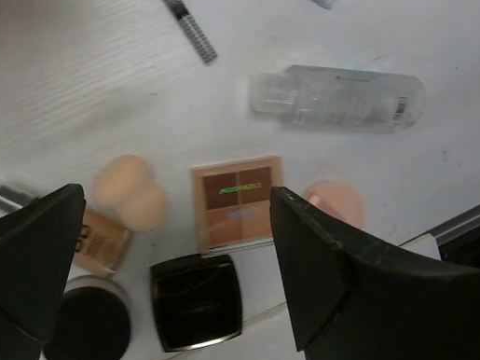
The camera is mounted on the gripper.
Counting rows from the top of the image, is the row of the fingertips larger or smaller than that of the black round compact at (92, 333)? smaller
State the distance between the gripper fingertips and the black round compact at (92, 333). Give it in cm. 15.5
